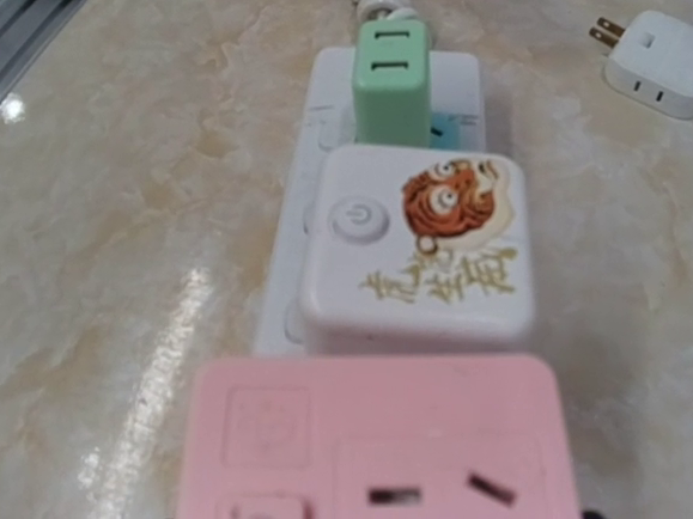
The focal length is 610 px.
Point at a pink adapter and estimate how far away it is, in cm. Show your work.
Pixel: (450, 435)
Endpoints: (188, 437), (565, 437)
Apparent size = 565 − 188 = 377 px
True size ≈ 5.8 cm
Depth = focal length × true size / apparent size = 610 × 5.8 / 377 = 9.4 cm
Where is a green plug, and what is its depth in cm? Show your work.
Pixel: (391, 69)
Endpoints: (353, 84), (429, 84)
Apparent size = 429 − 353 = 76 px
True size ≈ 2.5 cm
Depth = focal length × true size / apparent size = 610 × 2.5 / 76 = 20.1 cm
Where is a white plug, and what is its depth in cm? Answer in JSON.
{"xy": [666, 63], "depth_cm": 29.4}
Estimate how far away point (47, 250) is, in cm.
25.5
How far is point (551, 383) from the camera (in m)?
0.10
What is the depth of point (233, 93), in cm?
30.9
